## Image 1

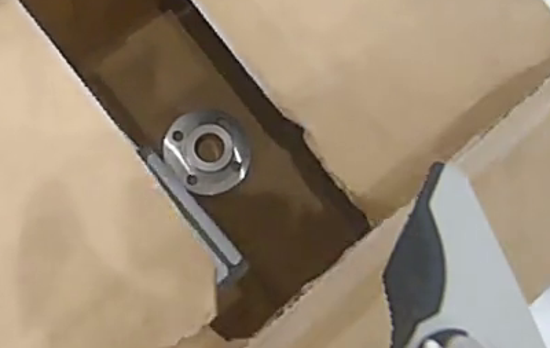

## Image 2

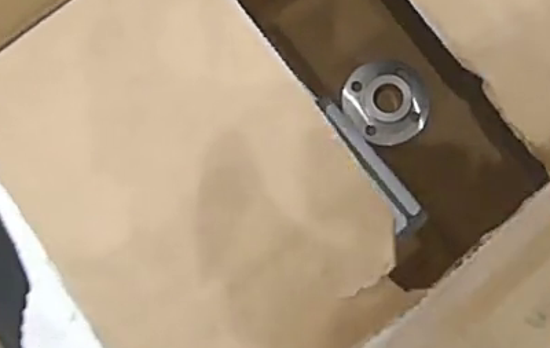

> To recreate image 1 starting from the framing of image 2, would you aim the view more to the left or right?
right
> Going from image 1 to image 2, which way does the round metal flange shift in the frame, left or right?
right
